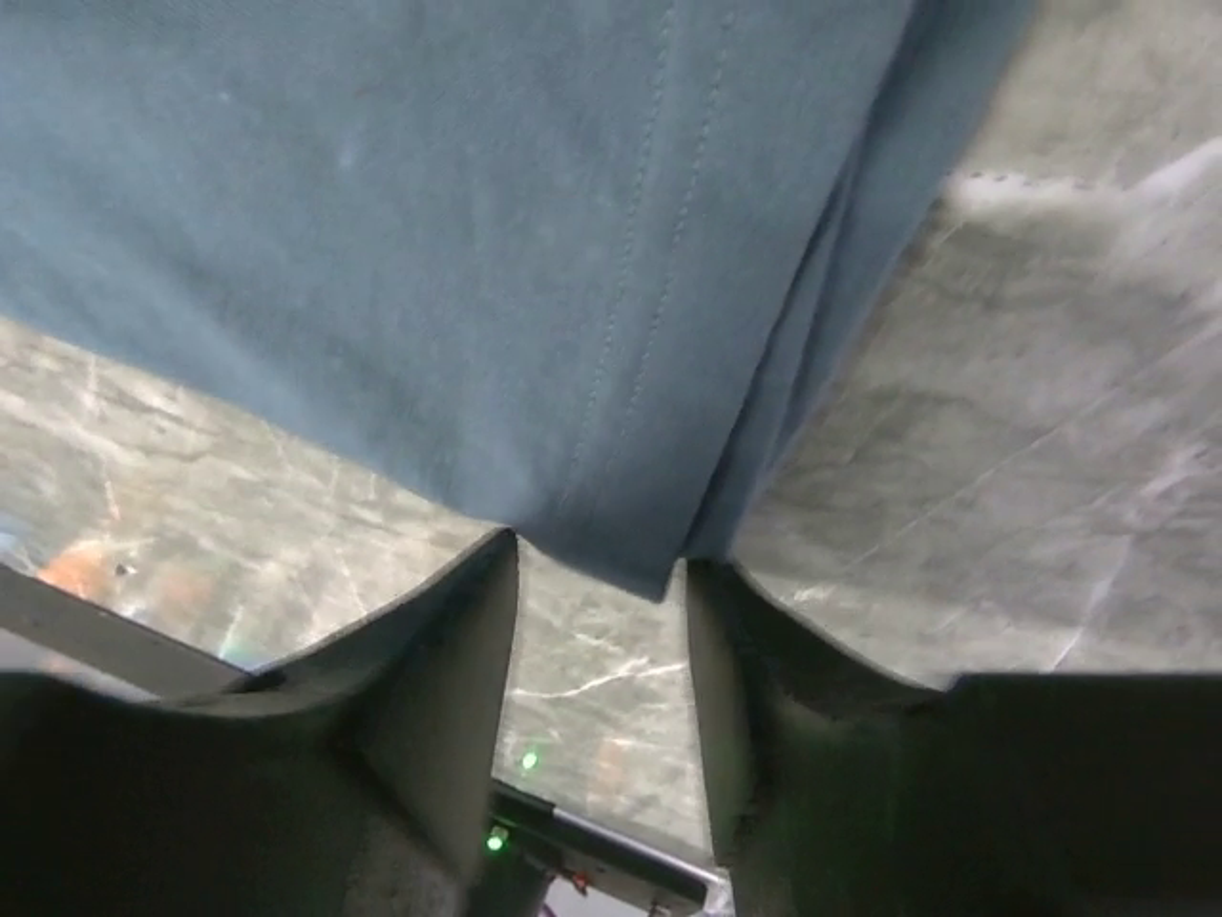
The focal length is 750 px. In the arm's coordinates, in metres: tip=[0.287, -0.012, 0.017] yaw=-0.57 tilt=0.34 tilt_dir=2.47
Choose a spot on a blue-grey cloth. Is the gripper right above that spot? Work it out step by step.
Blue-grey cloth: at (548, 258)
Spot straight below the gripper: (600, 546)
Offset right in the image ≈ -0.007 m
Offset up in the image ≈ 0.062 m
Image right, in the arm's axes = (cos(yaw), sin(yaw)) = (cos(-0.57), sin(-0.57)) = (0.842, -0.540)
Image up, in the arm's axes = (-sin(yaw), cos(yaw)) = (0.540, 0.842)
Move = offset right × image right + offset up × image up = -0.007 × (0.842, -0.540) + 0.062 × (0.540, 0.842) = (0.028, 0.056) m
Goal = tip + move = (0.287, -0.012) + (0.028, 0.056) = (0.315, 0.044) m
Length of the move = √(0.028² + 0.056²) = 0.063 m
Lined up (within 0.02 m)? 0.063 ≥ 0.02, so no
